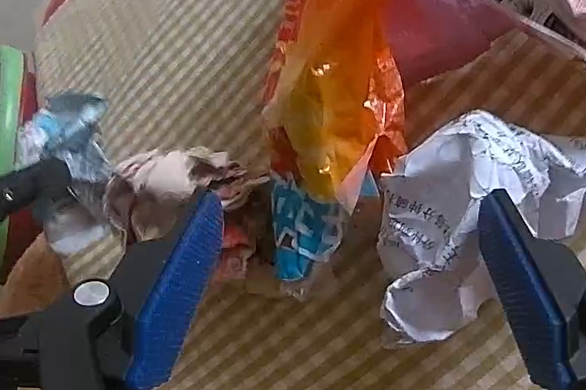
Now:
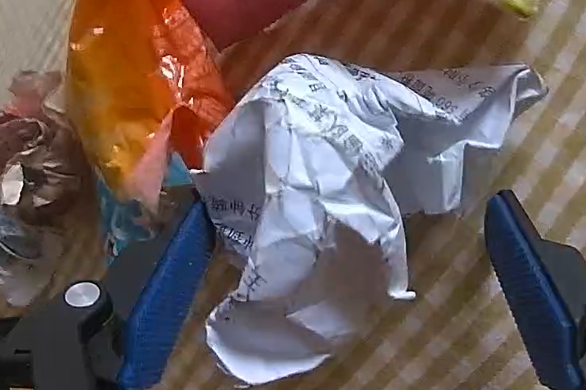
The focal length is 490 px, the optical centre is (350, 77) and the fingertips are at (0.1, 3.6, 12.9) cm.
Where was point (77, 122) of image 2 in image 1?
[292, 133]
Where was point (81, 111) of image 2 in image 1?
[303, 125]
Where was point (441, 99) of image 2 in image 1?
[569, 157]
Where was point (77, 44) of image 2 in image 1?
[317, 70]
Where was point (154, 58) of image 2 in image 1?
[367, 93]
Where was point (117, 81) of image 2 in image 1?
[339, 106]
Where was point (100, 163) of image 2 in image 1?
[308, 169]
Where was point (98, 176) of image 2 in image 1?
[286, 179]
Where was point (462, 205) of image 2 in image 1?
[575, 233]
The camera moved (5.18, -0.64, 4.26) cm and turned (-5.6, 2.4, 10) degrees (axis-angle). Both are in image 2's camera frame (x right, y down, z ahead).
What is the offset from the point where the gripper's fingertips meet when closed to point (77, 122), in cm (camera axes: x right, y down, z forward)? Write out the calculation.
In image 1: (292, 133)
Lens distortion: too large to triangulate
Depth: about 12.1 cm
Right of the camera: about -7.6 cm
Down from the camera: about 1.3 cm
Offset = (right, down, depth) - fingertips = (-7.6, 1.3, 12.1) - (0.1, 3.6, 12.9) = (-7.7, -2.3, -0.8) cm
Between the fingers? no
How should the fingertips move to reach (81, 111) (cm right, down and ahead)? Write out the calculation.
In image 1: (303, 125)
Lens distortion: too large to triangulate
Depth: about 11.8 cm
Right of the camera: about -7.3 cm
Down from the camera: about 0.9 cm
Offset = (right, down, depth) - fingertips = (-7.3, 0.9, 11.8) - (0.1, 3.6, 12.9) = (-7.4, -2.7, -1.1) cm
Between the fingers? no
